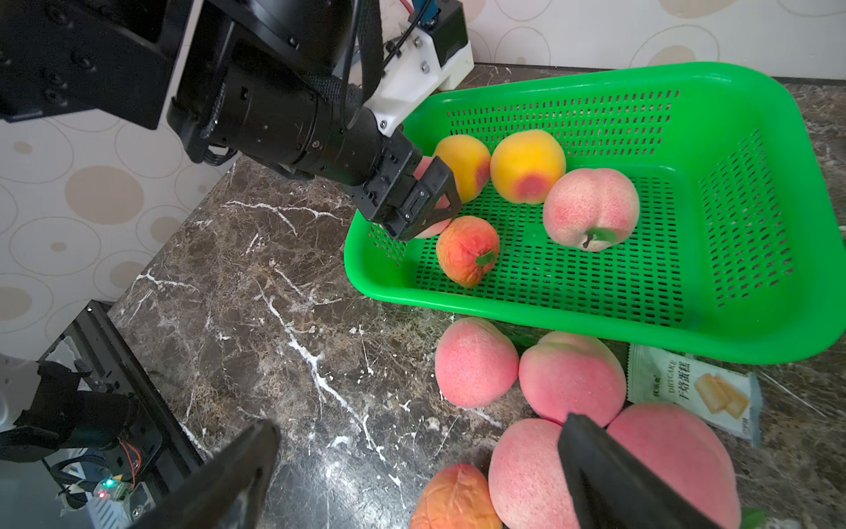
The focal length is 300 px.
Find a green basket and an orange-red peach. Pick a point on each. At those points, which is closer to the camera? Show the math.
Green basket: at (724, 281), depth ~ 25.8 cm
Orange-red peach: at (468, 241), depth ~ 30.4 cm
Compare the depths: 25.8 < 30.4
Closer to the camera: green basket
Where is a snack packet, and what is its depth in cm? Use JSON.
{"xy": [721, 393], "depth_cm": 23.7}
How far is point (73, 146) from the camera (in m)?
0.510
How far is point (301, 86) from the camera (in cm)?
17.0
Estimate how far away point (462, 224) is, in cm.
31.2
